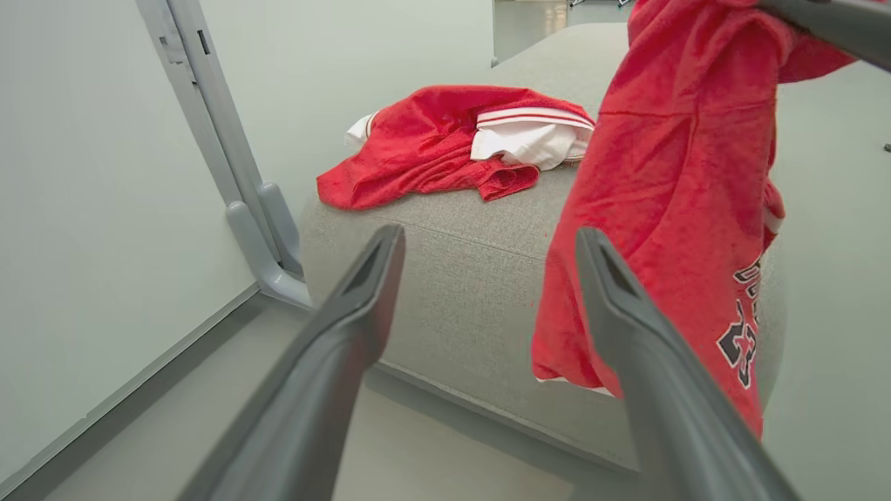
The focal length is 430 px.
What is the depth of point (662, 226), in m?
0.187
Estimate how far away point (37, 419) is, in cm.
50.3
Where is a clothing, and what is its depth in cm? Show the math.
Pixel: (463, 137)
Endpoints: (450, 85), (457, 189)
Span in the image = sqrt((457 - 450)**2 + (189 - 85)**2) = 104 px
True span ~ 11.5 cm
Depth = focal length * true span / span in the image = 430 * 11.5 / 104 = 47.5 cm
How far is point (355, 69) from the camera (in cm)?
88.2
